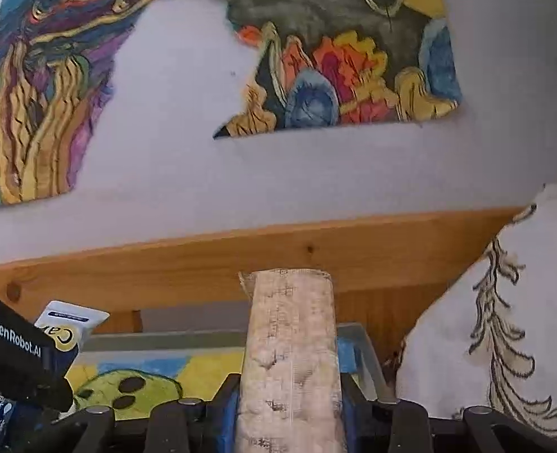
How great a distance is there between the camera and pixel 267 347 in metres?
0.14

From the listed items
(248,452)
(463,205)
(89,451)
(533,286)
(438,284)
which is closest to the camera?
(89,451)

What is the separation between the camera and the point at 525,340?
6.85 inches

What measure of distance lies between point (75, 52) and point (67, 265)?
243 millimetres

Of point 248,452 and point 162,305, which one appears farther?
point 162,305

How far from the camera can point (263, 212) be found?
396mm

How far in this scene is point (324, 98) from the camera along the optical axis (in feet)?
1.27

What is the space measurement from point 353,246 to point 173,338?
165 mm

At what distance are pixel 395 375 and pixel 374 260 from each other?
0.334ft

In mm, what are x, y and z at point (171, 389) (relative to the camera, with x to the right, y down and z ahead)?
(-83, 123, 298)

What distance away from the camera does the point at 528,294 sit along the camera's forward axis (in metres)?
0.19

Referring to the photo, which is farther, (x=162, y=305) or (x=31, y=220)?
(x=31, y=220)

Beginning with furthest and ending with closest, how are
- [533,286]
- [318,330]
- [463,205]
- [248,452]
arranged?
[463,205] → [533,286] → [318,330] → [248,452]

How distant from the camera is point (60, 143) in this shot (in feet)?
1.34

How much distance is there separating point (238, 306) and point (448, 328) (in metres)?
0.17

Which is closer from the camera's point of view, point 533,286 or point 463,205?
point 533,286

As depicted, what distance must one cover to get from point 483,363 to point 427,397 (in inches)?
1.33

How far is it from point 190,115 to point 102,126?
0.320 ft

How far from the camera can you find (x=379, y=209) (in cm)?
38.7

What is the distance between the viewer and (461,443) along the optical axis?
78mm

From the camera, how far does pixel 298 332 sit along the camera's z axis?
14.1cm

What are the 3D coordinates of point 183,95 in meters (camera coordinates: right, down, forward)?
(-0.094, -0.132, 0.397)

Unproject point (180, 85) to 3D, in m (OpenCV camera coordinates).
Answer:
(-0.098, -0.143, 0.397)
